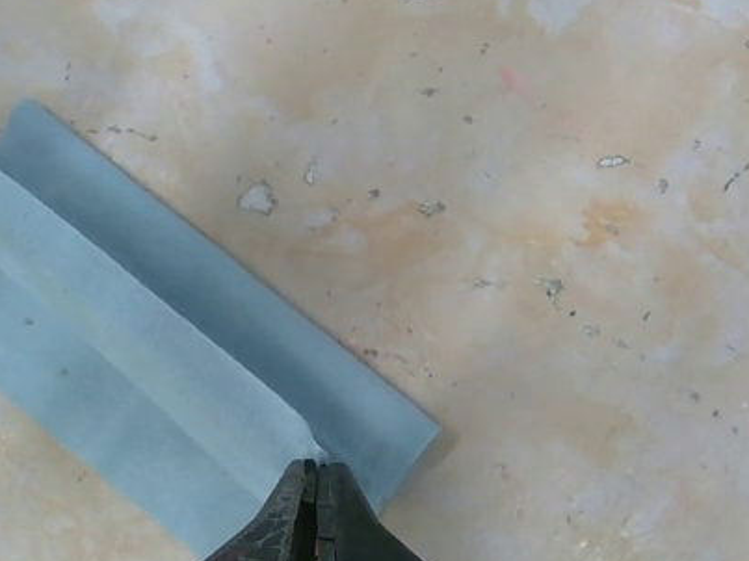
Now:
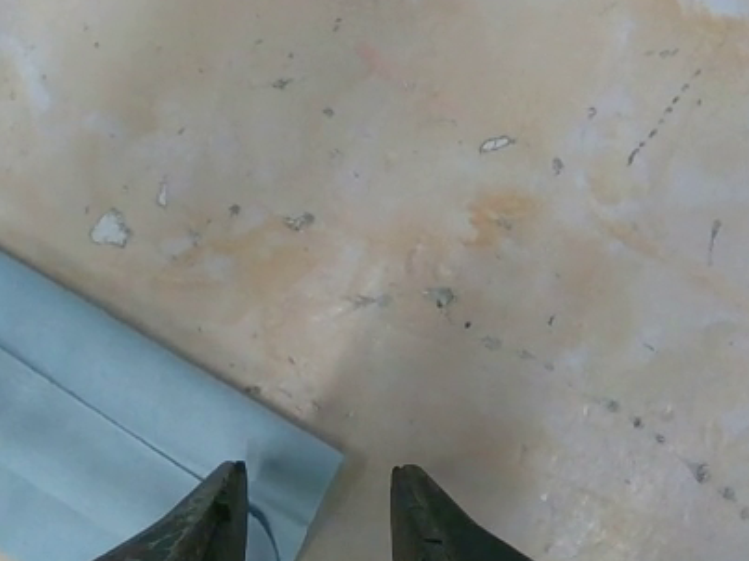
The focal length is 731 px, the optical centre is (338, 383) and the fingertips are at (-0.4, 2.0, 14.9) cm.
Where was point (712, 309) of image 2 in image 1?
out of view
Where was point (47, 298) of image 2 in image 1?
[192, 252]
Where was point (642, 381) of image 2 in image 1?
[722, 378]
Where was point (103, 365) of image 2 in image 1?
[234, 317]
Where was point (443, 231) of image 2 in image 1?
[558, 230]
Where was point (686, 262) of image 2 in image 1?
out of view
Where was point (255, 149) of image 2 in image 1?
[399, 143]
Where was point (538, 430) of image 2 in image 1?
[626, 412]
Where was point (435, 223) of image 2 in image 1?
[552, 223]
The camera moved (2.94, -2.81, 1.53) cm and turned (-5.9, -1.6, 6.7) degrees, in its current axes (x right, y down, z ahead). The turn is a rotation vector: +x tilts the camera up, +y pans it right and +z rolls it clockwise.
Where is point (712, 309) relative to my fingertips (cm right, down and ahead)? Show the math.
Same point in image 1: out of view, so can't triangulate
Depth by eye ≈ 14.2 cm
Right of the camera = (x − centre x) × depth / focal length = (712 − 338) × 14.2 / 731 = 7.3 cm
Down from the camera = (y − centre y) × depth / focal length = (309 − 383) × 14.2 / 731 = -1.4 cm
From the fingertips = (right, down, depth) − fingertips = (7.3, -1.4, 14.2) − (-0.4, 2.0, 14.9) = (7.7, -3.4, -0.7) cm
Is that point where the fingertips would close? no
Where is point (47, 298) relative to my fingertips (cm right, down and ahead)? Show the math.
Same point in image 1: (192, 252)
Lens distortion: small
With the camera's turn undone = (192, 252) rotated by (5.9, 1.6, -6.7) degrees = (191, 191)
Shift in x = 191 − 47 = 144 px
Pixels from centre = 191 − 338 = -147 px
Depth = (focal length × move right − pixels from centre × move ahead) / shift = (731 × 2.94 − (-147) × 1.53) / 144 = (2149.14 − (-224.91)) / 144 = 2374.05 / 144 = 16.5 cm
Right of the camera = (x − centre x) × depth / focal length = (47 − 338) × 16.5 / 731 = -6.6 cm
Down from the camera = (y − centre y) × depth / focal length = (298 − 383) × 16.5 / 731 = -1.9 cm
From the fingertips = (right, down, depth) − fingertips = (-6.6, -1.9, 16.5) − (-0.4, 2.0, 14.9) = (-6.2, -3.9, 1.6) cm
Is that point where the fingertips would close? no
